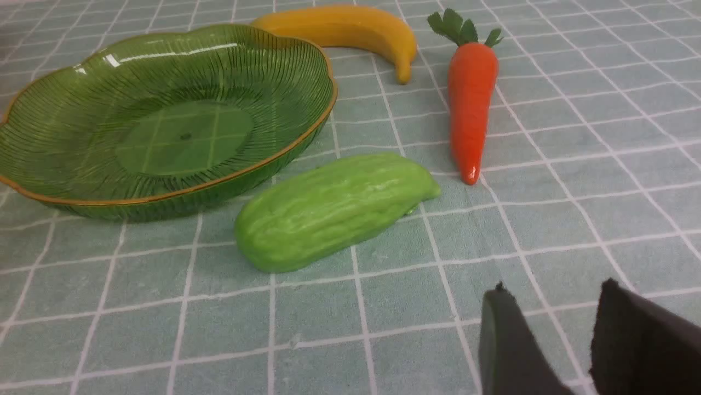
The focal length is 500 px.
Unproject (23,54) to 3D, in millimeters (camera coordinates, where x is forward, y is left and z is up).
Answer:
(543, 369, 166)

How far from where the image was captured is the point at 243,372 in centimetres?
24.1

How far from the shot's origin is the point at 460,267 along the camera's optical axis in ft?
0.92

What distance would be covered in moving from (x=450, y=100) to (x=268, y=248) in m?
0.21

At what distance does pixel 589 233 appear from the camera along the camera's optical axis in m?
0.29

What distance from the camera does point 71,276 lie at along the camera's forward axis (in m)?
0.29

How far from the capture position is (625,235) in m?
0.29

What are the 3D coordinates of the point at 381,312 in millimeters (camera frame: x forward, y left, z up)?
(261, -11, -56)

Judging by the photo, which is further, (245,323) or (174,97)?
(174,97)

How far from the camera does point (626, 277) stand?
26.8cm

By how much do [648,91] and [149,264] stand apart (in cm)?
39.7

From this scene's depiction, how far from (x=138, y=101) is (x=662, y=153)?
421 mm

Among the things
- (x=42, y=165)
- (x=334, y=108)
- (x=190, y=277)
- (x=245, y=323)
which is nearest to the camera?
(x=245, y=323)

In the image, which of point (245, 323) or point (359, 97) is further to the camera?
point (359, 97)

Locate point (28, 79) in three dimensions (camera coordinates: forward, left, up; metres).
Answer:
(0.495, 0.331, 0.126)

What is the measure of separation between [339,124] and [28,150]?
22.7cm

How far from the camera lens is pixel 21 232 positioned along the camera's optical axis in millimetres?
326

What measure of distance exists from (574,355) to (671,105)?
0.26 metres

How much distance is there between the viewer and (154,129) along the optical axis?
16.10 inches

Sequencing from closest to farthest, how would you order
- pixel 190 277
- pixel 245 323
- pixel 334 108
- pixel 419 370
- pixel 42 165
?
1. pixel 419 370
2. pixel 245 323
3. pixel 190 277
4. pixel 42 165
5. pixel 334 108

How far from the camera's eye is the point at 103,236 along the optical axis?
318mm

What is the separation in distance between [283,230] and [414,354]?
0.09 metres

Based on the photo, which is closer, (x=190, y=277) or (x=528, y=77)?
(x=190, y=277)
